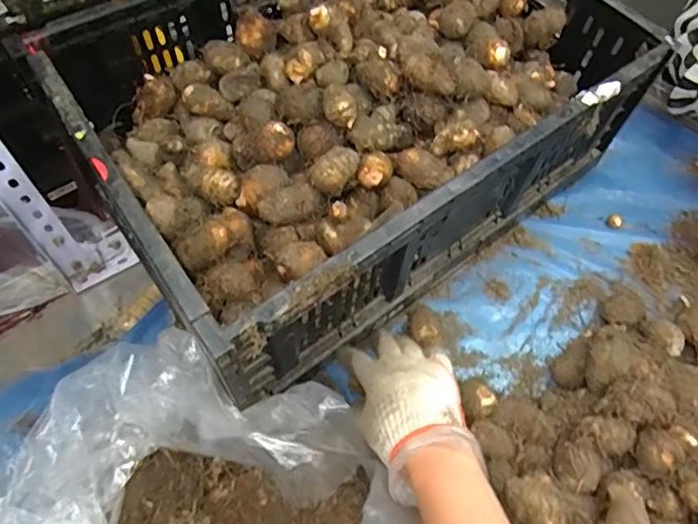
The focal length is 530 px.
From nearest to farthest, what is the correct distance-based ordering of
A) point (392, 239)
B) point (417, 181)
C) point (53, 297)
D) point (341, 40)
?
point (392, 239), point (417, 181), point (341, 40), point (53, 297)

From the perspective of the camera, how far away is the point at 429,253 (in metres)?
0.59

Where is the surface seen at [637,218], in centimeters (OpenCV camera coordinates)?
(38.8, -5.9, 69.8)

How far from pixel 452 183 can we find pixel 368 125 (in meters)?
0.13

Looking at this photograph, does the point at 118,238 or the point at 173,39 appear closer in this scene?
the point at 173,39

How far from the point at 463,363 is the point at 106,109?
1.682 feet

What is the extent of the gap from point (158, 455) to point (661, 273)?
612 mm

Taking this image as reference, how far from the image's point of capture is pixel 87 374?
0.53 m

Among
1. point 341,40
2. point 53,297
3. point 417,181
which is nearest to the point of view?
point 417,181

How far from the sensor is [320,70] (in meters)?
0.58

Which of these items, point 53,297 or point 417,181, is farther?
point 53,297

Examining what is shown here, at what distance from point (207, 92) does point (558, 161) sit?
43.5cm

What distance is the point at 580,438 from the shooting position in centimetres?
49.1

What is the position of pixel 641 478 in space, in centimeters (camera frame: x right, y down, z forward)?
(26.0, 19.1, 47.6)

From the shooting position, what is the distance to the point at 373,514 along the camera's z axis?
16.07 inches

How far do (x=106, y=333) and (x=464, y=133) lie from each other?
46.4cm

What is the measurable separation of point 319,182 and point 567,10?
1.334 feet

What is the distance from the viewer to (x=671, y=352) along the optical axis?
56.5 centimetres

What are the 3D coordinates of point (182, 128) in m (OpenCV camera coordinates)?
(-0.197, -0.159, 0.629)

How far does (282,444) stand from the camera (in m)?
0.43

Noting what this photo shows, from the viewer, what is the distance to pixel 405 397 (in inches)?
18.13

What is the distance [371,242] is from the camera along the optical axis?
430 millimetres
